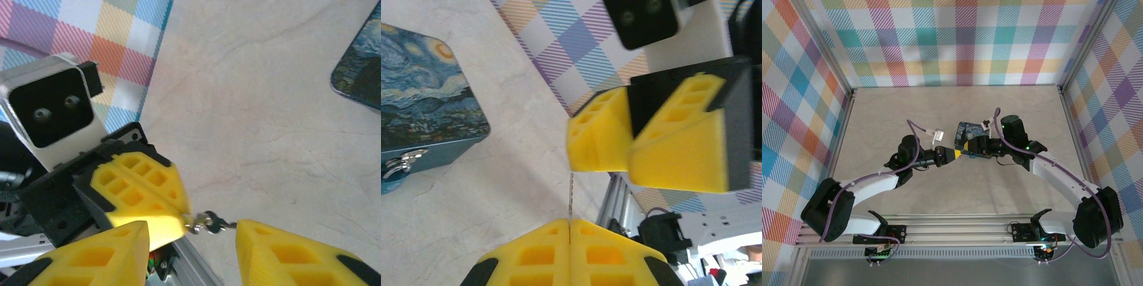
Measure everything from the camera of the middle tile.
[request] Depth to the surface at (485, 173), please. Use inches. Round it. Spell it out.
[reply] thirteen inches
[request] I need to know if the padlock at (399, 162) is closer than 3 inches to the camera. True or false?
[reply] false
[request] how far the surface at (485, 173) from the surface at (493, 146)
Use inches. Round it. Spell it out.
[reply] two inches
